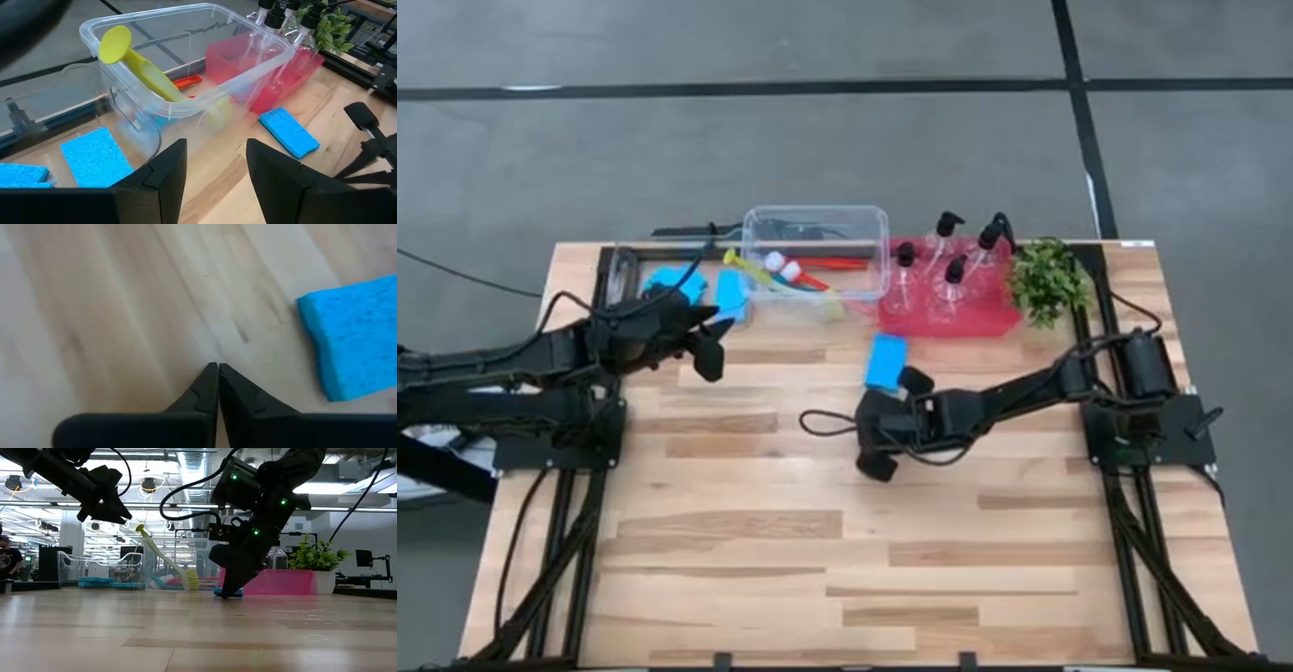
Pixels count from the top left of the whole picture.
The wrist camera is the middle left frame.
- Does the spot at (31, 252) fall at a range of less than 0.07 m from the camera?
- No.
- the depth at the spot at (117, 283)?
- Approx. 0.093 m.
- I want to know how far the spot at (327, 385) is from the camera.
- Approx. 0.099 m.
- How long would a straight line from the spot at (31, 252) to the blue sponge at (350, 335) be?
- Approx. 0.153 m.
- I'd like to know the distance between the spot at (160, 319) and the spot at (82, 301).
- Approx. 0.036 m.
